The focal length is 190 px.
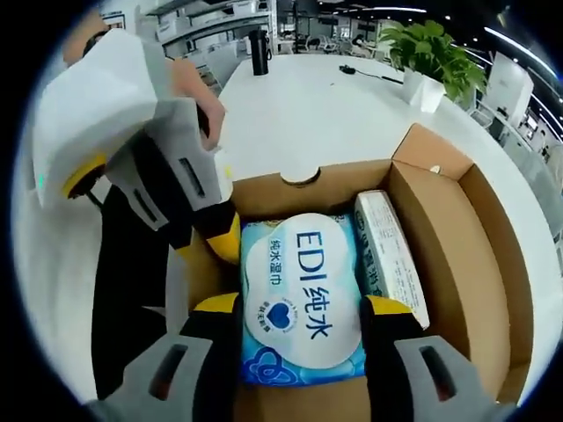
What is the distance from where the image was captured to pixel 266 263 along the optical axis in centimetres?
12.1

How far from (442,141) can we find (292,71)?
768 mm

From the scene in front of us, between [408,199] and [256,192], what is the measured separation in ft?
0.368

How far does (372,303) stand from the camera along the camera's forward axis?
93 mm

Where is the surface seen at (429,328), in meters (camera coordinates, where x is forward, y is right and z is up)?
(0.088, 0.096, -0.081)

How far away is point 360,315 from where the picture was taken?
0.097m

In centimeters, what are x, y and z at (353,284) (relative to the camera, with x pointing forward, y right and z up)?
(11.3, 3.8, -4.6)

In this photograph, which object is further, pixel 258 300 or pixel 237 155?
pixel 237 155

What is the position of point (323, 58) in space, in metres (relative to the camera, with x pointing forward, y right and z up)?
(0.900, 0.185, 1.048)

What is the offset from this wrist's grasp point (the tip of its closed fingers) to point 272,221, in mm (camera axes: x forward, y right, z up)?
(26, -31, 50)

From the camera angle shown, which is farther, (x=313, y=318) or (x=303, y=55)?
(x=303, y=55)

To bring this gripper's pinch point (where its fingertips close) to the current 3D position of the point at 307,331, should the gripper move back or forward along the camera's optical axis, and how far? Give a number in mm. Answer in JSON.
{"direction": "back", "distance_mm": 34}

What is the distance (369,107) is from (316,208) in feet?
1.332

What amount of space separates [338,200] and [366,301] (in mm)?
85

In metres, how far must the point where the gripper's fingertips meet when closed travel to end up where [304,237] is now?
0.040

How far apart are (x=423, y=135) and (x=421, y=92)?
0.499 meters

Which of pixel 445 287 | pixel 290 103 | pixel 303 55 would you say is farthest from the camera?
pixel 303 55

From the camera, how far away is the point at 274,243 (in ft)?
0.428

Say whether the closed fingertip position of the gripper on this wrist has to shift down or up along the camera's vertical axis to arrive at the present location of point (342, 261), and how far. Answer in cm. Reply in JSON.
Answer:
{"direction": "up", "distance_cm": 2.4}

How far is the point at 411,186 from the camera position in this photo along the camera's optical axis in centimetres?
11.6

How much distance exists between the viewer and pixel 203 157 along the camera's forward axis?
8.5cm

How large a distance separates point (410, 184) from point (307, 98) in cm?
41.9

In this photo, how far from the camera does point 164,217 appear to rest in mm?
101

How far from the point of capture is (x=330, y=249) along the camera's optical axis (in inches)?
4.88

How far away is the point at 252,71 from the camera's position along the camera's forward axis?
684 millimetres

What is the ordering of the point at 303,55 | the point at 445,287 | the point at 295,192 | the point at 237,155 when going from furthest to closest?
the point at 303,55 > the point at 237,155 > the point at 295,192 > the point at 445,287

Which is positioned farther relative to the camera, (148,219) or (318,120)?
(318,120)
